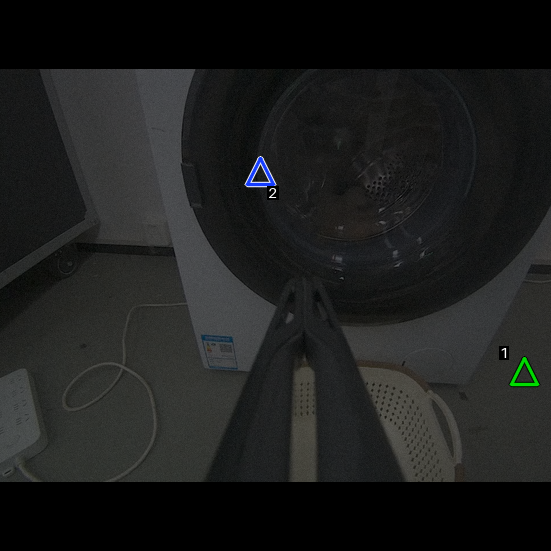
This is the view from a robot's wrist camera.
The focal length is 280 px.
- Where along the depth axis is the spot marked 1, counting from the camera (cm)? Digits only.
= 63.4
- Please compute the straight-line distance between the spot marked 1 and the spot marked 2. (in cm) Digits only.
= 80.1
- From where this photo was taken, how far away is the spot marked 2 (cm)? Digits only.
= 42.2
